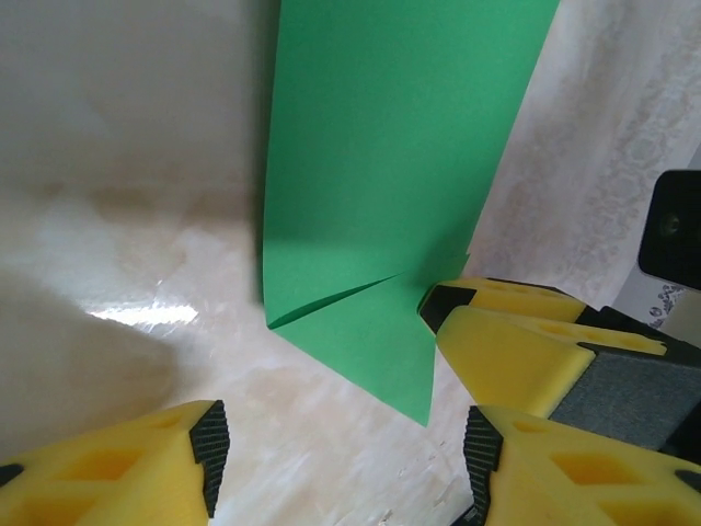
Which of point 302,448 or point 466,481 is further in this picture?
point 466,481

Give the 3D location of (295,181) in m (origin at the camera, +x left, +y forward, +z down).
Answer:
(0.010, 0.094, -0.019)

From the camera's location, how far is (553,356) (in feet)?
0.365

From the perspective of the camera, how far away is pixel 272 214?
9.4 centimetres

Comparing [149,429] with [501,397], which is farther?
[501,397]

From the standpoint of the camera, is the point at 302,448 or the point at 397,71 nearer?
the point at 397,71

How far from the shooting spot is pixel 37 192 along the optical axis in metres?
0.062

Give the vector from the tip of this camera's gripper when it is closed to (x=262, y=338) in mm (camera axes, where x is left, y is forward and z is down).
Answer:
(21, 16, -16)

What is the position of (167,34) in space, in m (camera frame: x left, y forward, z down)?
(0.027, 0.065, -0.035)

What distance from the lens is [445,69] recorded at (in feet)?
0.374

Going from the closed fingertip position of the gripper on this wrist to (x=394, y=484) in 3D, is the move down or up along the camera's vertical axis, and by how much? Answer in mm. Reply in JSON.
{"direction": "down", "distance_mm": 86}

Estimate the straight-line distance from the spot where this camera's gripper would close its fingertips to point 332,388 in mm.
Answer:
51

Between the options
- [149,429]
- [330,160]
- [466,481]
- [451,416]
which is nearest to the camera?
[149,429]

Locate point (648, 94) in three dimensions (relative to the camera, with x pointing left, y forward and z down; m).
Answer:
(-0.191, 0.267, -0.108)

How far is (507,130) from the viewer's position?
0.154 m

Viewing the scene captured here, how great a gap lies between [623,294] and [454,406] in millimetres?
513

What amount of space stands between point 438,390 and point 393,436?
0.117 feet

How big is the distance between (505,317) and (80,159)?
11.2 centimetres

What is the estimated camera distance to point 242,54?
0.245ft

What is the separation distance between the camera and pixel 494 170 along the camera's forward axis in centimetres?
15.9

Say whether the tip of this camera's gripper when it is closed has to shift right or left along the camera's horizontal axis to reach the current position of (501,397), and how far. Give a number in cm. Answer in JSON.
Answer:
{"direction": "right", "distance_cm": 4.3}

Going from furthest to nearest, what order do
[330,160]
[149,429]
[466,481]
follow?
[466,481] > [330,160] > [149,429]

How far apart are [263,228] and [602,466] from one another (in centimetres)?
7.6

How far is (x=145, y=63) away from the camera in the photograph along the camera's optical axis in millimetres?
64

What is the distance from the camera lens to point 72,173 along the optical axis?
0.210 ft

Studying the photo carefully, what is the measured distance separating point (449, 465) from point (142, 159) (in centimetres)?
30.0

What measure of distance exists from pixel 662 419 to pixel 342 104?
118 millimetres
